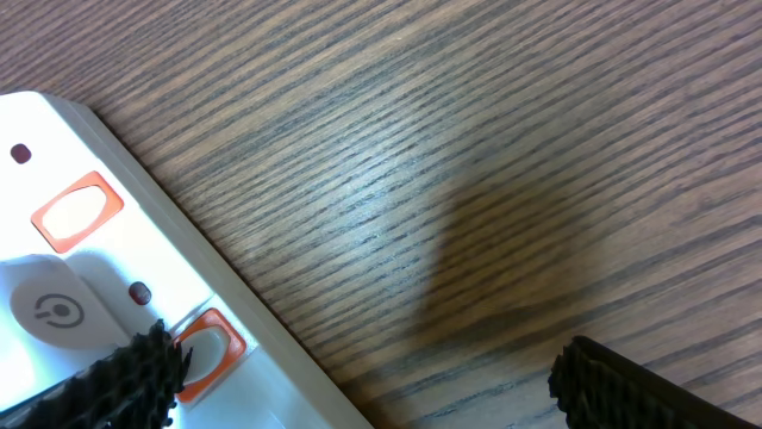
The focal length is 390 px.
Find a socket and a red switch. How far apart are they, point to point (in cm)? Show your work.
Socket: pixel (75, 213), depth ≈ 10.8 cm
Red switch: pixel (210, 346), depth ≈ 10.4 cm
Offset in the image plane ≈ 5.4 cm
Depth offset = 10.8 - 10.4 = 0.4 cm
Straight-line distance = √(offset in the image plane² + depth offset²) = √(5.4² + 0.4²) = 5.4 cm
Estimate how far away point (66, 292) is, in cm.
8.8
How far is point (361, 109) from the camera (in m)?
0.12
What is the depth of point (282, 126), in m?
0.12
